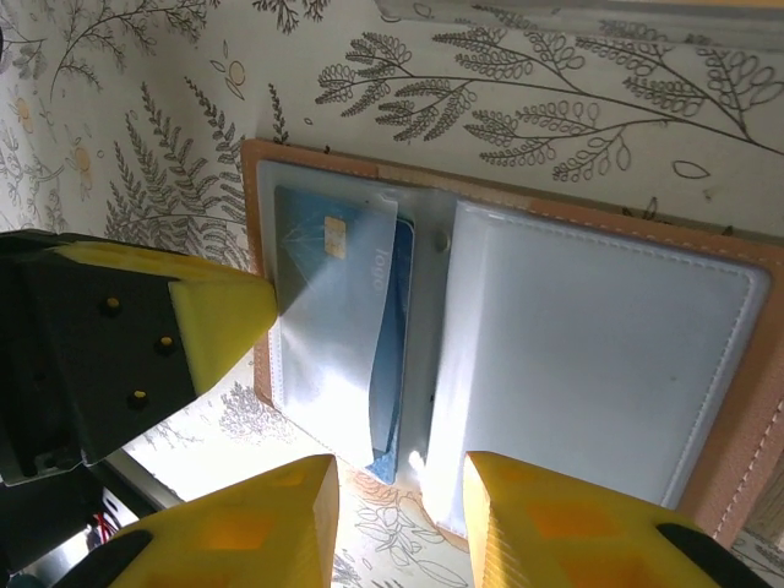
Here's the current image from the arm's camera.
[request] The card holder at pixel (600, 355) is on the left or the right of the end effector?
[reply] Pretty sure it's right.
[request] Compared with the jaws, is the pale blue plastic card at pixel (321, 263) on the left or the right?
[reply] For the pale blue plastic card at pixel (321, 263), it's left.
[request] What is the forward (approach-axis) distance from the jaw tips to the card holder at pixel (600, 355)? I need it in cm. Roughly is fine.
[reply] Estimated 2 cm.
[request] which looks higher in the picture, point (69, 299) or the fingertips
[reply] In the picture, point (69, 299) appears higher than the fingertips.
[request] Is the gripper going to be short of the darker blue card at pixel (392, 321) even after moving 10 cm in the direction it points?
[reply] No
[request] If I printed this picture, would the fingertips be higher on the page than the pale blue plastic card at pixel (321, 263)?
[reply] No.
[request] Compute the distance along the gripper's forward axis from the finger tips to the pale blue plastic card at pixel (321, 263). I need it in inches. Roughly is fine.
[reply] Still 3 in.
